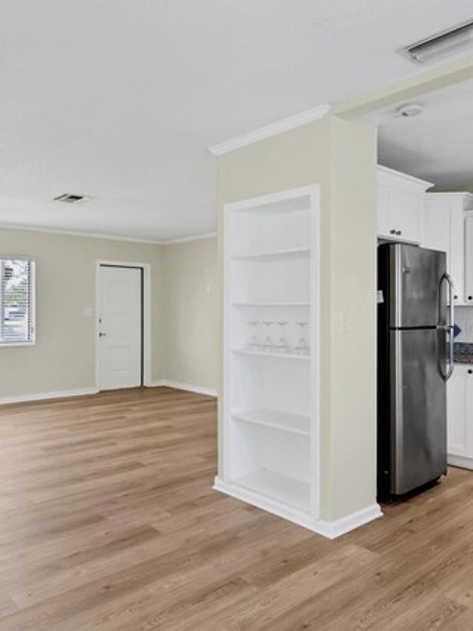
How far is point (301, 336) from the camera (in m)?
3.479
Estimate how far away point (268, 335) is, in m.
3.679
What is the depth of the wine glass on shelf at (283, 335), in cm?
360.4
